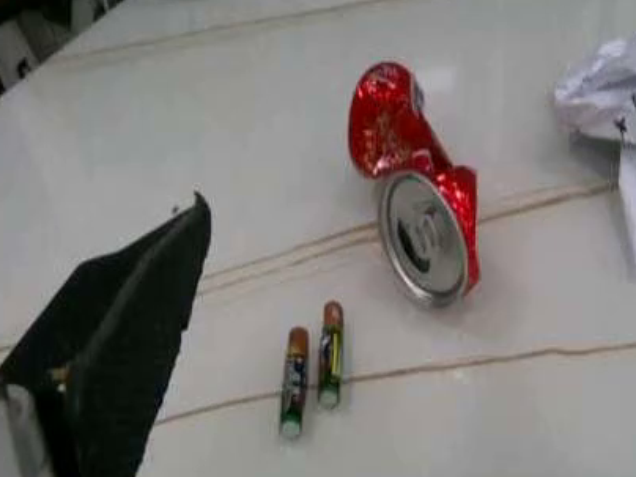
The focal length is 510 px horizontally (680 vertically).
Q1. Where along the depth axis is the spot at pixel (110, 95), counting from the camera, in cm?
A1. 54 cm

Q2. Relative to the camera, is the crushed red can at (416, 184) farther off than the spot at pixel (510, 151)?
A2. no

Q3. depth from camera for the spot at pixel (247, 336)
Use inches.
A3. 11 in

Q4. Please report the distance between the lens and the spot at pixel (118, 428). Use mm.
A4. 85 mm

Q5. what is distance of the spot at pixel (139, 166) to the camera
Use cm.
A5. 42 cm

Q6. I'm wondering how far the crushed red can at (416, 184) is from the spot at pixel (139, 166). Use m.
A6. 0.27 m

